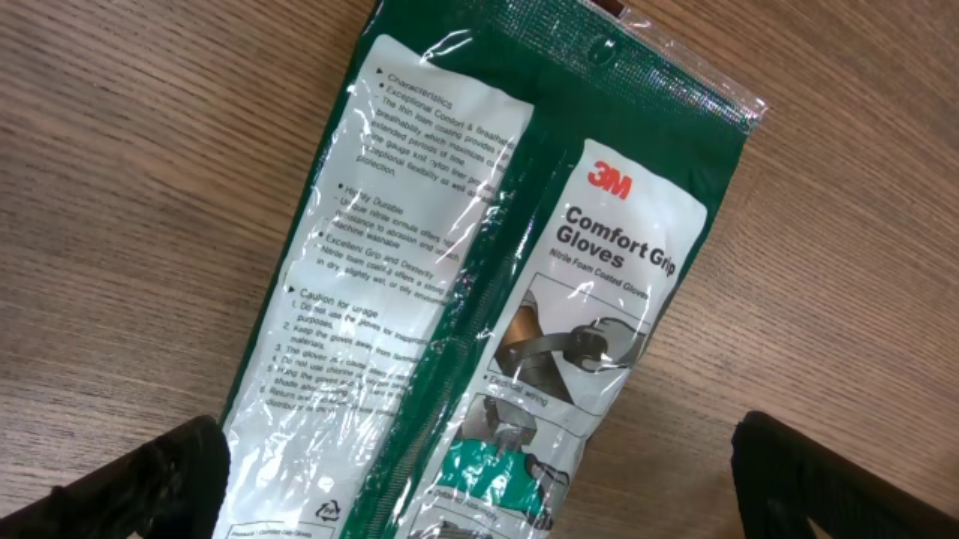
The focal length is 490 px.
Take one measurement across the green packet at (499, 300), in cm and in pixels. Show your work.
True size ≈ 12.8 cm
Edge pixels: (292, 226), (642, 352)
Apparent size = sqrt((642 - 292)^2 + (352 - 226)^2) = 372 px
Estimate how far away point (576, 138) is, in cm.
15.6
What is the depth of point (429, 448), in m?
0.169
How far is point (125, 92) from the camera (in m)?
0.134
